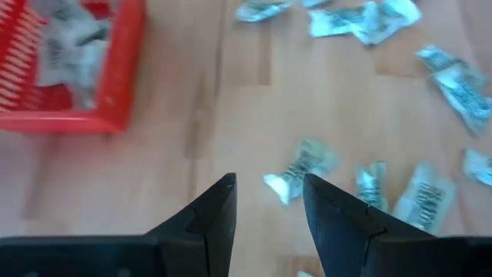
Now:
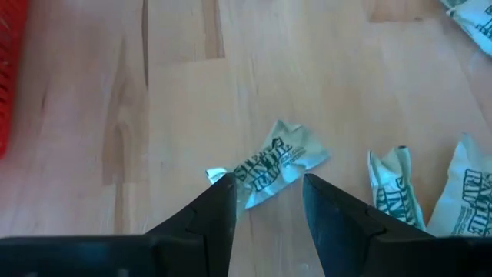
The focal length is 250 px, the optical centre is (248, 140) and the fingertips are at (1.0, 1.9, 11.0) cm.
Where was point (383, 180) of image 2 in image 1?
[364, 180]
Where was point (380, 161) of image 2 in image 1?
[365, 169]
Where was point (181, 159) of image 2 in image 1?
[236, 153]
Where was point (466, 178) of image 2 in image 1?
[419, 188]
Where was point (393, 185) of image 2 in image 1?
[370, 184]
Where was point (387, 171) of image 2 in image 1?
[367, 175]
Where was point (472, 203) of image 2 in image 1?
[421, 204]
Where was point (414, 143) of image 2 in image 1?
[391, 161]
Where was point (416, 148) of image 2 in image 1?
[391, 164]
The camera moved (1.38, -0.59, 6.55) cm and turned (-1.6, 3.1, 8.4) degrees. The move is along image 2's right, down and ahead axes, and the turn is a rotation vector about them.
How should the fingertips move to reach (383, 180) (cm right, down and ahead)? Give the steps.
Same point in image 1: (364, 180)
Lens distortion: small
Without the rotation = (364, 180) rotated by (1.6, -3.1, -8.4) degrees = (352, 156)
Parallax in x = 352 - 383 = -31 px
Pixels from centre = 352 - 248 = 104 px
Depth = (focal length * move right - pixels from centre * move ahead) / parallax = (250 * 1.38 - 104 * 6.55) / (-31) = (345 - 681.2) / (-31) = -336.2 / (-31) = 10.8 cm
Right of the camera = (x - centre x) * depth / focal length = (383 - 248) * 10.8 / 250 = 5.8 cm
Down from the camera = (y - centre y) * depth / focal length = (180 - 140) * 10.8 / 250 = 1.7 cm
Offset = (right, down, depth) - fingertips = (5.8, 1.7, 10.8) - (1.0, 1.9, 11.0) = (4.8, -0.2, -0.2) cm
Between the fingers? maybe
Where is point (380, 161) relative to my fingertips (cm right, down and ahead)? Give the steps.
Same point in image 1: (365, 169)
Lens distortion: small
Without the rotation = (365, 169) rotated by (1.6, -3.1, -8.4) degrees = (351, 145)
Parallax in x = 351 - 380 = -29 px
Pixels from centre = 351 - 248 = 103 px
Depth = (focal length * move right - pixels from centre * move ahead) / parallax = (250 * 1.38 - 103 * 6.55) / (-29) = (345 - 674.65) / (-29) = -329.65 / (-29) = 11.4 cm
Right of the camera = (x - centre x) * depth / focal length = (380 - 248) * 11.4 / 250 = 6.0 cm
Down from the camera = (y - centre y) * depth / focal length = (161 - 140) * 11.4 / 250 = 1.0 cm
Offset = (right, down, depth) - fingertips = (6.0, 1.0, 11.4) - (1.0, 1.9, 11.0) = (5.0, -0.9, 0.4) cm
Between the fingers? no
